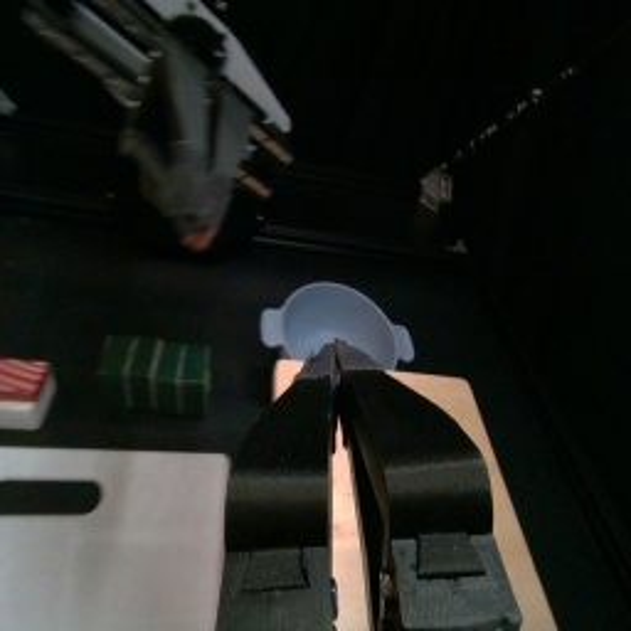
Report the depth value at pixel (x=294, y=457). Approx. 77 mm.
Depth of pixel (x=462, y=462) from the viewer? Approx. 74 mm.
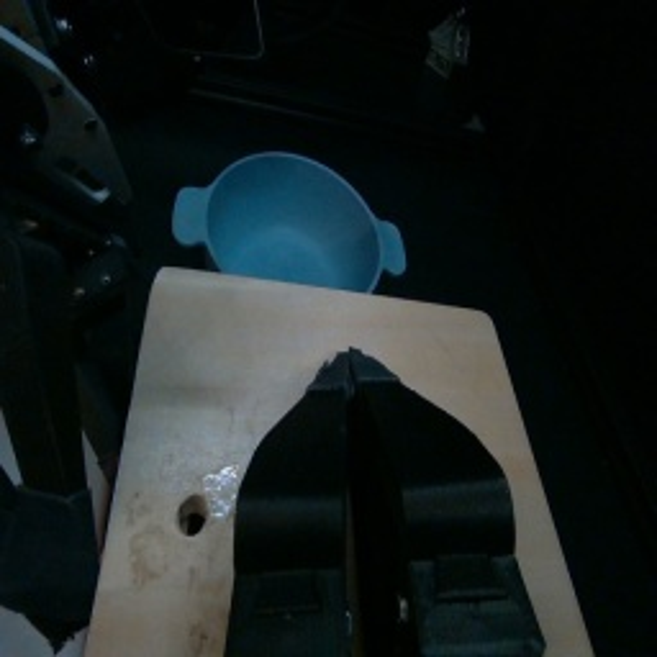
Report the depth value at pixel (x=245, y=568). Approx. 72 mm.
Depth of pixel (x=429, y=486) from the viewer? Approx. 74 mm.
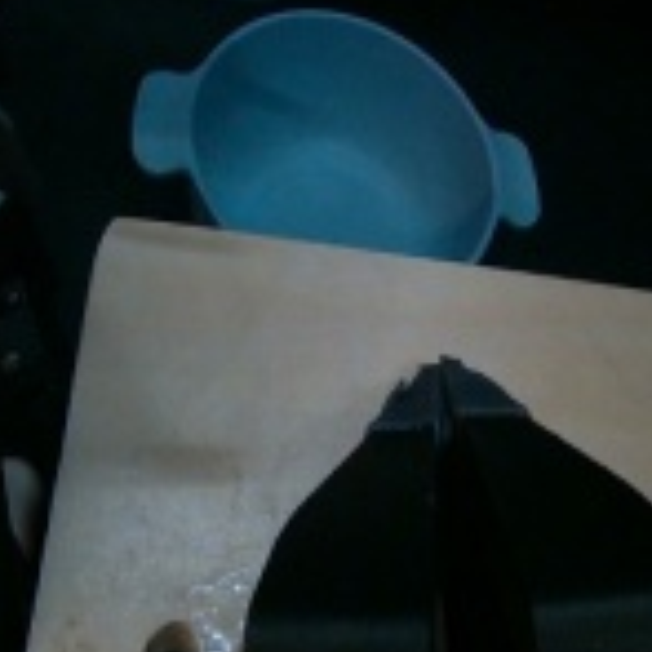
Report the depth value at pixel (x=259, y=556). Approx. 130 mm.
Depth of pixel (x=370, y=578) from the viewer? Approx. 78 mm.
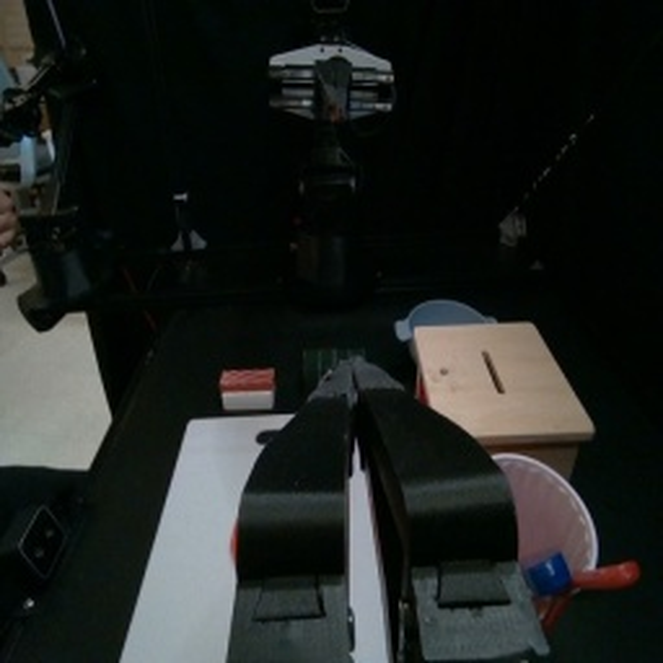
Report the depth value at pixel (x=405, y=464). Approx. 81 mm.
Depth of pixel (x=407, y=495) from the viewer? Approx. 75 mm.
